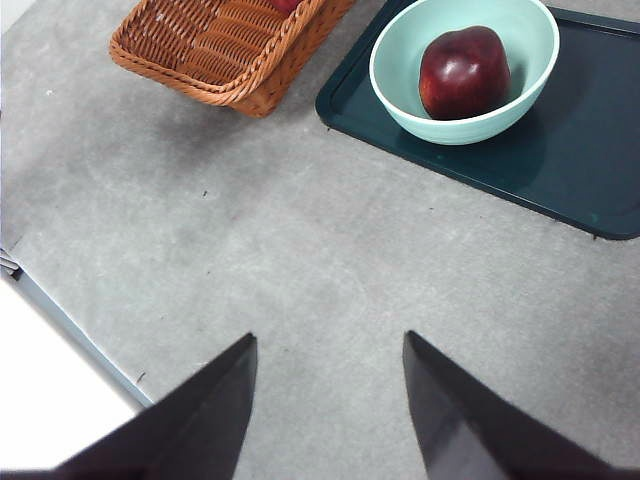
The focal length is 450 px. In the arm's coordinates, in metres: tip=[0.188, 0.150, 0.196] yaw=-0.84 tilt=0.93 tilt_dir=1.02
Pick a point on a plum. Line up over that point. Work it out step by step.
Plum: at (465, 73)
Going straight down, the gripper lands at: (432, 425)
Offset right in the image ≈ 0.052 m
Offset up in the image ≈ 0.202 m
Image right, in the arm's axes = (cos(yaw), sin(yaw)) = (cos(-0.84), sin(-0.84)) = (0.667, -0.745)
Image up, in the arm's axes = (-sin(yaw), cos(yaw)) = (0.745, 0.667)
Move = offset right * image right + offset up * image up = 0.052 * (0.667, -0.745) + 0.202 * (0.745, 0.667) = (0.185, 0.096) m
New position = tip + move = (0.188, 0.150) + (0.185, 0.096) = (0.373, 0.246) m
Length of the move = sqrt(0.185^2 + 0.096^2) = 0.208 m
Lined up already (within 0.02 m)? 0.208 >= 0.02, so no
